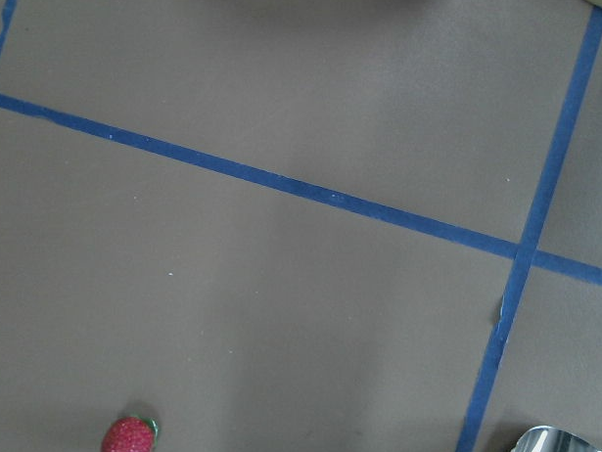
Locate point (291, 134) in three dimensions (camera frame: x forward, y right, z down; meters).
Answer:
(0.302, -0.007, -0.061)

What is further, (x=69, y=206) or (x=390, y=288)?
(x=69, y=206)

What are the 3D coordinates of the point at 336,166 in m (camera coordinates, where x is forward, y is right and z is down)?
(0.296, 0.023, -0.039)

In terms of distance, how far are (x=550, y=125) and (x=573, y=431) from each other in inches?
7.26

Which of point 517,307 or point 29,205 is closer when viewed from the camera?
point 517,307

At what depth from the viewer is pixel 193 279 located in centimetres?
30.7

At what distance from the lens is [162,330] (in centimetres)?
30.9

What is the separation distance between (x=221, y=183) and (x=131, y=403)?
16.4 centimetres

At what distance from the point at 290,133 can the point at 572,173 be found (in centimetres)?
17.6

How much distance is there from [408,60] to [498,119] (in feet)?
0.224

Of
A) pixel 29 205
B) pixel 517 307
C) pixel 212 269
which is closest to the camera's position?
pixel 517 307

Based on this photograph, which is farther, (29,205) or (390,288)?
(29,205)

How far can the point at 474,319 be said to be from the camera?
10.97 inches

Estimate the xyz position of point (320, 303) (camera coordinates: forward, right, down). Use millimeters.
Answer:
(294, 13, 51)

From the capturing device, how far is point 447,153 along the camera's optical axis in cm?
28.6

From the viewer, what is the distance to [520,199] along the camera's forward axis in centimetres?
27.8

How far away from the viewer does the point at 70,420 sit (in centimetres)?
31.6

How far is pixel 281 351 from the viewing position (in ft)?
0.971

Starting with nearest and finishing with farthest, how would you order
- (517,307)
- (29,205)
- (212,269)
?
1. (517,307)
2. (212,269)
3. (29,205)

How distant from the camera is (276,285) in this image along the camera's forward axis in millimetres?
299

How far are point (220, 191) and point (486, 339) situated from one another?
0.638 ft

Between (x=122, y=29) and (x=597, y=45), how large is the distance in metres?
0.314

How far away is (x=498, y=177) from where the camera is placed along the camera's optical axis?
0.280 meters
